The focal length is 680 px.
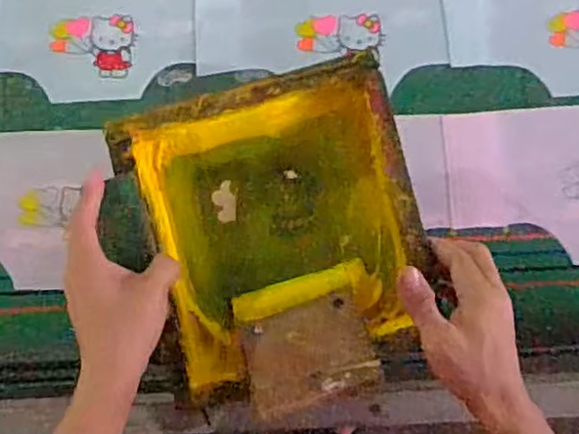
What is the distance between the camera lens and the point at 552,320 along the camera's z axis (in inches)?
23.44

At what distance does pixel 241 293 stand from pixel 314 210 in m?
0.097

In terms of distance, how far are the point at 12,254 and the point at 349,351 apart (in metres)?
0.345

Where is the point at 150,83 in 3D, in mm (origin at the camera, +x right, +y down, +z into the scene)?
(-136, -130, 666)

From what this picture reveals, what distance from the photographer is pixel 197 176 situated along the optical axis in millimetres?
595

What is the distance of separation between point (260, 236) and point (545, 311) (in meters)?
0.260

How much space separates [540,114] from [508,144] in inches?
1.69

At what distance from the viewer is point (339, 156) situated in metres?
0.587

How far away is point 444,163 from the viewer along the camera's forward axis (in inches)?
25.54

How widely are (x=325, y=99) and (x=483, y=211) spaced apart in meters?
0.196

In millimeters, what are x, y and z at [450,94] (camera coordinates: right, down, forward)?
(159, -121, 673)

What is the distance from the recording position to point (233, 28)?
0.678m

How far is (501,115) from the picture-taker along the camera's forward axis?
0.664 m

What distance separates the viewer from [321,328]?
54.1cm

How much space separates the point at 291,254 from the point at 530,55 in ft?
1.010

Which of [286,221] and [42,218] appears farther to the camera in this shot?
[42,218]

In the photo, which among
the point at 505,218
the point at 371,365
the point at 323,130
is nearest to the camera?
the point at 371,365

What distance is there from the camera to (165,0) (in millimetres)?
680

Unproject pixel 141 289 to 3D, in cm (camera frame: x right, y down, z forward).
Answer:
(-10.8, 5.3, 49.8)

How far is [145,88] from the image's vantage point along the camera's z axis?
66.5 cm

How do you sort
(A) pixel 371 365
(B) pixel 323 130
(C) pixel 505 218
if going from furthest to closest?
(C) pixel 505 218
(B) pixel 323 130
(A) pixel 371 365

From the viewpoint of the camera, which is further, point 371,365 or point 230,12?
point 230,12
